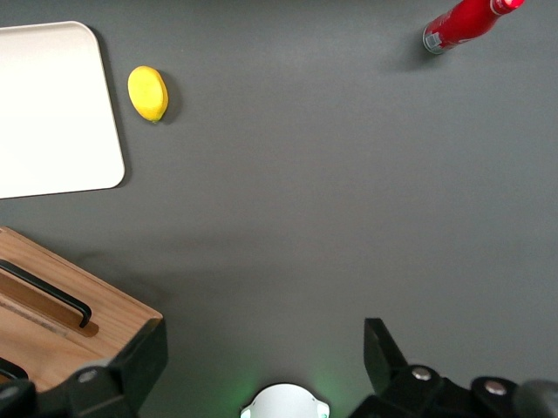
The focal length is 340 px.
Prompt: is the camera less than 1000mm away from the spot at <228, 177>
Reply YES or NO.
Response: YES.

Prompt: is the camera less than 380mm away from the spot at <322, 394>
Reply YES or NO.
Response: NO.

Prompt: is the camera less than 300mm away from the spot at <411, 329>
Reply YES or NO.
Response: NO.

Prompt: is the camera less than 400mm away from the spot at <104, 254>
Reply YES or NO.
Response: NO.

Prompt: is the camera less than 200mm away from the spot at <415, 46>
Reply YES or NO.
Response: NO.

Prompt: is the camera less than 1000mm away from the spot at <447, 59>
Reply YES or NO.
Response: YES.

